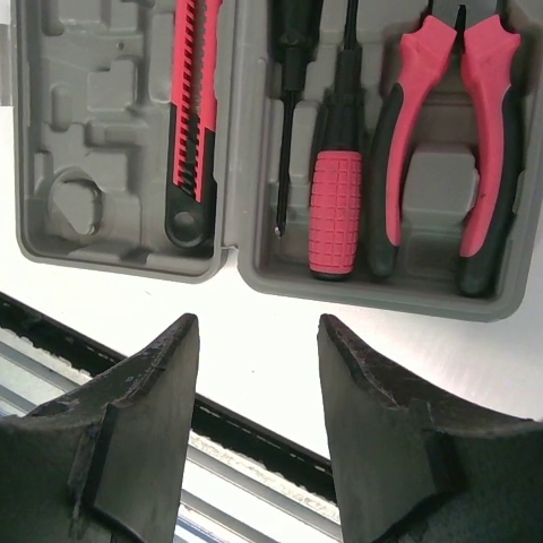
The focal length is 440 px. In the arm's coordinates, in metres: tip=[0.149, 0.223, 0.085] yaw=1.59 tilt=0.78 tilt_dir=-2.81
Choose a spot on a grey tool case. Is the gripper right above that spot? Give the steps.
Grey tool case: pixel (79, 67)
Spot straight below the gripper: (293, 289)
Error right in the image ≈ -0.120 m
Error up in the image ≈ 0.109 m
Image right, in the arm's axes = (cos(yaw), sin(yaw)) = (cos(1.59), sin(1.59)) = (-0.019, 1.000)
Image up, in the arm's axes = (-sin(yaw), cos(yaw)) = (-1.000, -0.019)
Move = error right × image right + error up × image up = -0.120 × (-0.019, 1.000) + 0.109 × (-1.000, -0.019) = (-0.107, -0.122) m
Target = tip + move = (0.149, 0.223) + (-0.107, -0.122) = (0.042, 0.101) m
Length of the move = √((-0.107)² + (-0.122)²) = 0.162 m
Lined up (within 0.02 m)? 0.162 ≥ 0.02, so no
